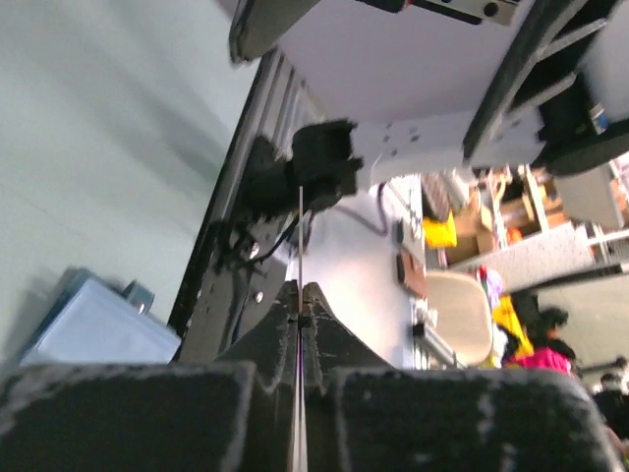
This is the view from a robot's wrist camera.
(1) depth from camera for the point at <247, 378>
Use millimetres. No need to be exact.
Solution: Depth: 39 millimeters.
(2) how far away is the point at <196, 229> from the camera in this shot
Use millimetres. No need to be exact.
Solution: Roughly 451 millimeters.
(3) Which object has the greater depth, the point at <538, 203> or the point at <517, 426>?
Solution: The point at <538, 203> is further.
